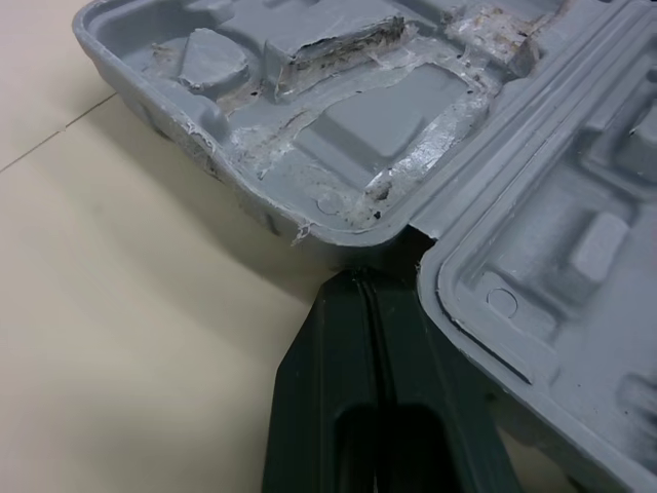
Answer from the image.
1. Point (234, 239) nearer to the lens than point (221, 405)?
No
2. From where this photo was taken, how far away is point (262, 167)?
Roughly 0.110m
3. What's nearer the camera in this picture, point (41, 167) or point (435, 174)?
Point (435, 174)
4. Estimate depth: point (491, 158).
Roughly 0.099m
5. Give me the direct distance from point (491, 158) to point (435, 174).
Roughly 0.017m
